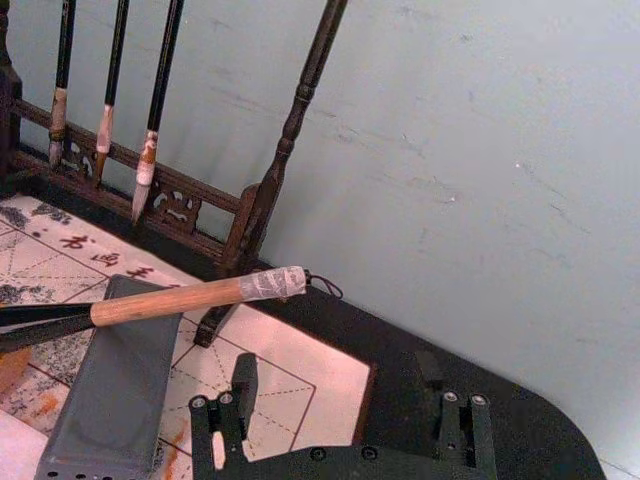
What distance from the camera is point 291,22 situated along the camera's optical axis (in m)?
0.36

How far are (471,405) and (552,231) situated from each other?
0.30 m

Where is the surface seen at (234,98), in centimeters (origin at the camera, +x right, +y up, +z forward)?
(-8.5, 14.6, 40.4)

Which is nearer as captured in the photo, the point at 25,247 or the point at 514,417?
the point at 25,247

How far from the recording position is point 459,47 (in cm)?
33.4

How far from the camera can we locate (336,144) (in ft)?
1.29

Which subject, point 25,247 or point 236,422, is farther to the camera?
point 25,247

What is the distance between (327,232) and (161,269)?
0.563ft

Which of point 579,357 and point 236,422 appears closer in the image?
point 236,422

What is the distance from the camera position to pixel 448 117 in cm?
35.6

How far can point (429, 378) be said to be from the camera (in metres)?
0.15

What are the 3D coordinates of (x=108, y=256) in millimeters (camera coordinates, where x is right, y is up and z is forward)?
(-193, -15, 361)

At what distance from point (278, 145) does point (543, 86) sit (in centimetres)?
22.9

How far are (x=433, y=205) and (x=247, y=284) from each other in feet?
0.82

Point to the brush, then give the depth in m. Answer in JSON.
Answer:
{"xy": [169, 300], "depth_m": 0.198}

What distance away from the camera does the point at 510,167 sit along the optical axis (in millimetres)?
356

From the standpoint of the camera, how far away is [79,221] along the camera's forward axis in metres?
0.39

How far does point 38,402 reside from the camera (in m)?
0.23
